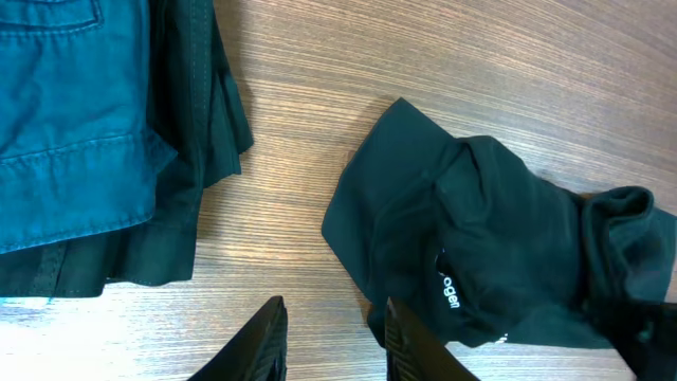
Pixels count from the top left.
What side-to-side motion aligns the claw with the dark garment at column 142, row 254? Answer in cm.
left by 11.4
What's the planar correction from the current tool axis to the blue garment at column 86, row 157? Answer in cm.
left by 11.0 / up by 2.0
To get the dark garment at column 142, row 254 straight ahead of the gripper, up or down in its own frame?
down
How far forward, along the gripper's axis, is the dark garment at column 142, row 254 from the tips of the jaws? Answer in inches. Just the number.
3.6
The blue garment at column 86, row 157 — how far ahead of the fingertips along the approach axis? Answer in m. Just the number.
0.069
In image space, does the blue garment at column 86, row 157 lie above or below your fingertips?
above
